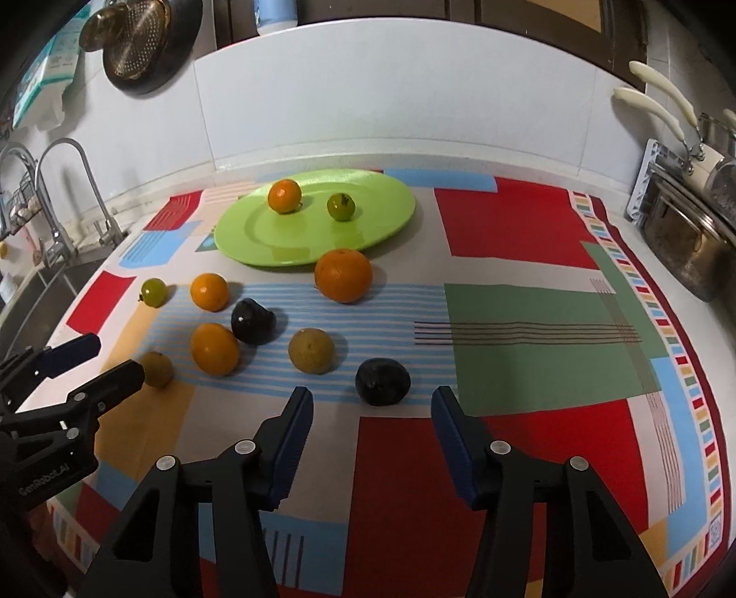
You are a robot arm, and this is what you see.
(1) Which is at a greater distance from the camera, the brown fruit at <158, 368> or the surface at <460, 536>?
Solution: The more distant is the brown fruit at <158, 368>.
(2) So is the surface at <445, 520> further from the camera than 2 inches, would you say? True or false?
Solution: True.
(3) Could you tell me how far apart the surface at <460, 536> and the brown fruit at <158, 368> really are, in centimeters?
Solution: I get 20.4 centimeters.
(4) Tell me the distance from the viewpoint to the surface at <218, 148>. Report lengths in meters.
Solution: 0.343 meters, roughly.
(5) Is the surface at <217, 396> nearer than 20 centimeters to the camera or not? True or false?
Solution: True.
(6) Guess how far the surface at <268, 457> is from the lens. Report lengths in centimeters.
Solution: Roughly 7.1 centimeters from the viewpoint.
